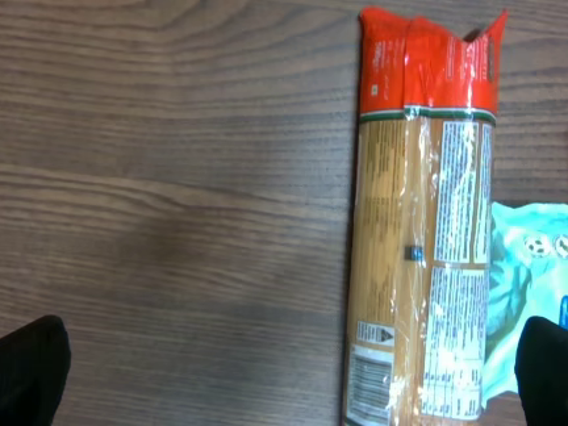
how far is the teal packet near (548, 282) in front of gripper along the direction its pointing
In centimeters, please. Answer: 12.4 centimeters.
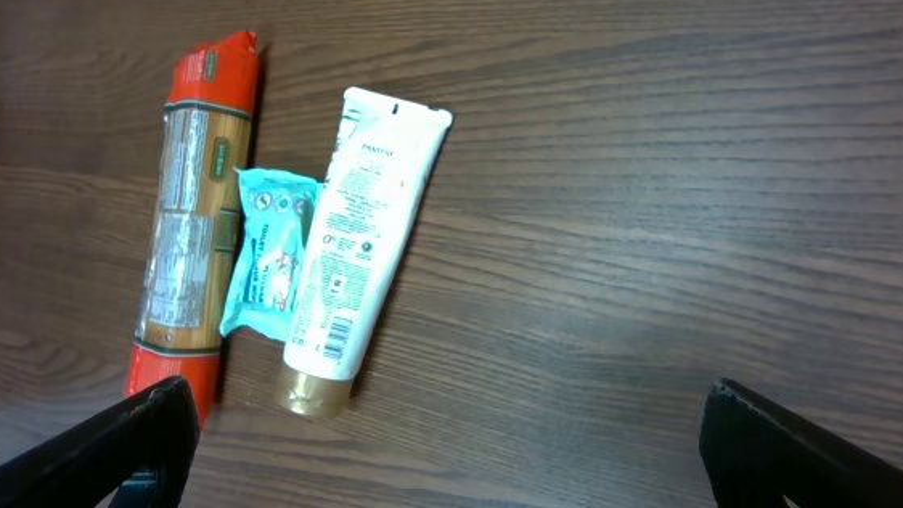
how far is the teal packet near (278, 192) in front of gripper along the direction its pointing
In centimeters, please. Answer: 27.4 centimeters.
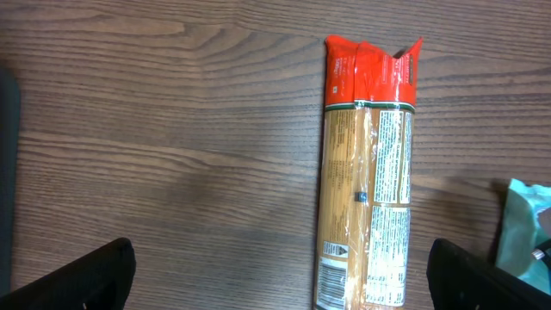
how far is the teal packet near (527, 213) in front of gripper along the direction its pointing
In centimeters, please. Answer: 12.9 centimeters.
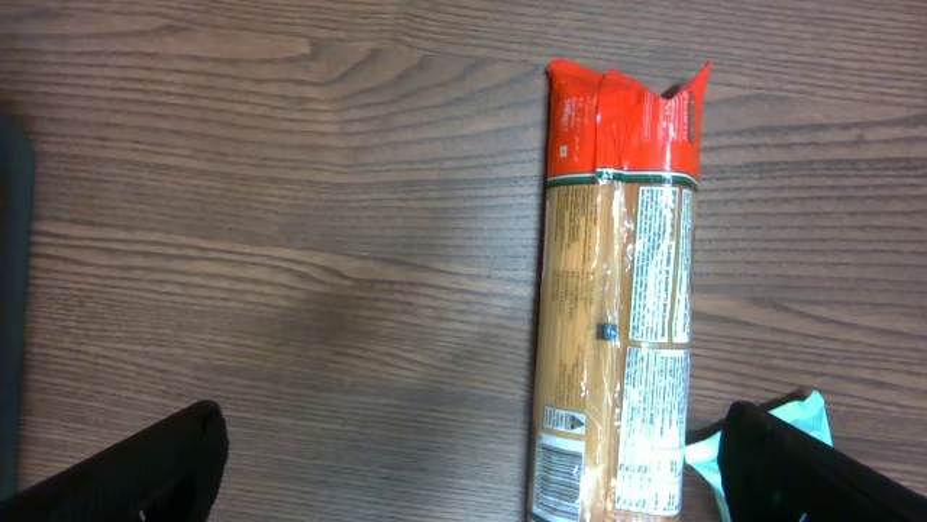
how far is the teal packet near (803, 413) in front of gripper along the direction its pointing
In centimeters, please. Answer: 12.9 centimeters.
